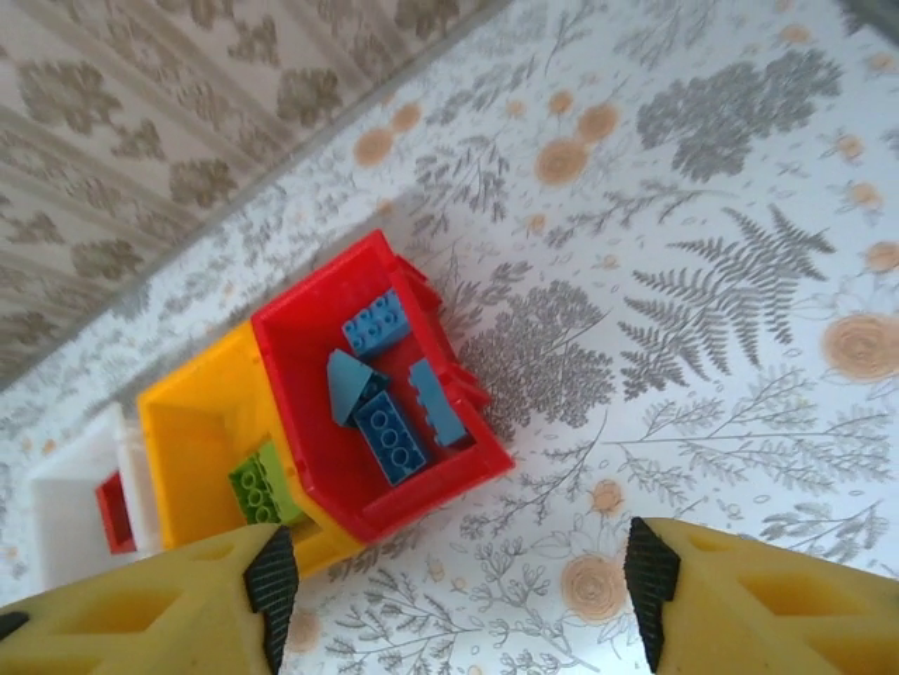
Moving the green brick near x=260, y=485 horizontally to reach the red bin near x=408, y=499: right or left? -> Right.
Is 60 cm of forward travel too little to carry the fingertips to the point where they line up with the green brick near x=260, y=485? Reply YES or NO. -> NO.
